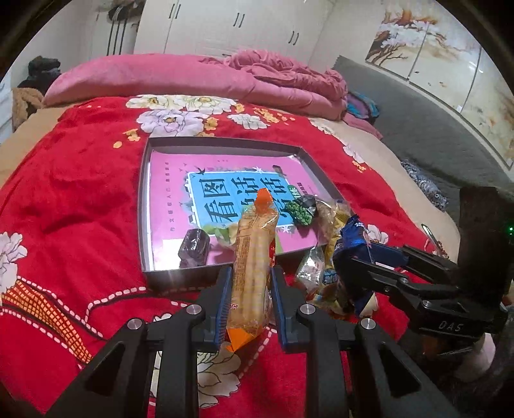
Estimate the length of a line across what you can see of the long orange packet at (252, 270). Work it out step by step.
True span ≈ 2.1 cm
Edges: (233, 268), (268, 272)
Apparent span = √((268 − 233)² + (272 − 268)²) = 35 px
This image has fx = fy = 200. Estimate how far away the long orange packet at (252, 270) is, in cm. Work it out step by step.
Distance from the camera = focal length × true span / apparent span = 200 × 2.1 / 35 = 12.0 cm
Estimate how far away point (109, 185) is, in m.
0.211
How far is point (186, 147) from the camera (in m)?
0.304
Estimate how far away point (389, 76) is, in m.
1.129
